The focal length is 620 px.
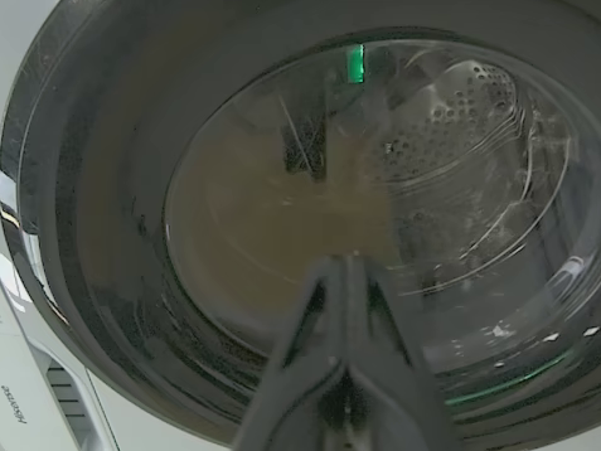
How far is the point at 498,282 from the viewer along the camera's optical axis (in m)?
0.489

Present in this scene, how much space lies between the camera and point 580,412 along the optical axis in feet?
1.598

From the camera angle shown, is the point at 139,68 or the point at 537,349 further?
the point at 537,349

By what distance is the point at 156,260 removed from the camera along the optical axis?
428mm

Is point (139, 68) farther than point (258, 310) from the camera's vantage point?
No

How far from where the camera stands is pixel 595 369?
18.35 inches

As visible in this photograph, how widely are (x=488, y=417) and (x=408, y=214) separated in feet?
0.637

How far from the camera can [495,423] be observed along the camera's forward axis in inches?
20.13

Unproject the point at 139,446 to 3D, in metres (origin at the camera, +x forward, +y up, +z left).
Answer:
(0.583, -0.205, 0.150)

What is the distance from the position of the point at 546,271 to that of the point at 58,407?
42.7 cm

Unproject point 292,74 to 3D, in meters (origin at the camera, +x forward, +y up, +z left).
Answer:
(0.343, 0.082, 0.004)

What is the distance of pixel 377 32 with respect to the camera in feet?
1.030

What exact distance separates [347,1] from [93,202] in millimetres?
191

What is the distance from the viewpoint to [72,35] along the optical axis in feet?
1.000

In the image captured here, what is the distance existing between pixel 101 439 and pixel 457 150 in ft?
1.351

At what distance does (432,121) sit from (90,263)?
0.242 meters

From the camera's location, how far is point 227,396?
0.500m

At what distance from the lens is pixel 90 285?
42.2 cm

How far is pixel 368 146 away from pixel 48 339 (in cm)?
29.9

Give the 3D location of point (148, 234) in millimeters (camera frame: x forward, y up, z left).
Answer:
(413, -6, 99)
